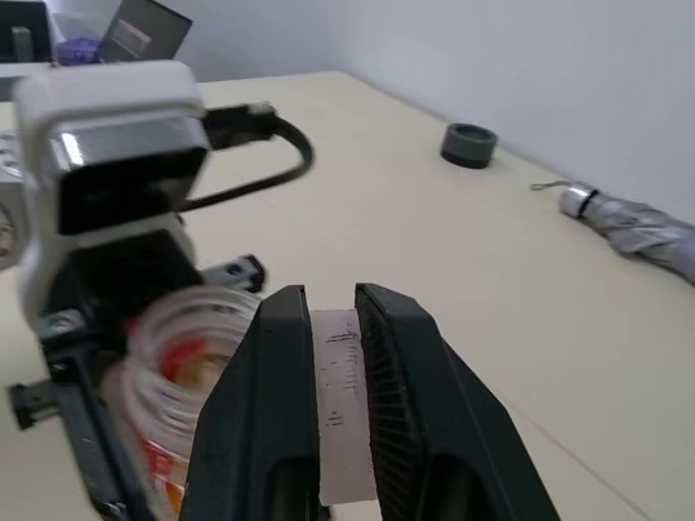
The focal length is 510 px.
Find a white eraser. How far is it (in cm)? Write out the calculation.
Pixel: (339, 400)
Edge pixels: (338, 310), (348, 502)
Span in the image = √((348 − 338)² + (502 − 310)²) = 192 px
True span ≈ 3.2 cm
Distance = focal length × true span / span in the image = 510 × 3.2 / 192 = 8.5 cm
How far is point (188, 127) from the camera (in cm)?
13.8
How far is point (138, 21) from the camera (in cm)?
108.2
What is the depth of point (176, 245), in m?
0.172
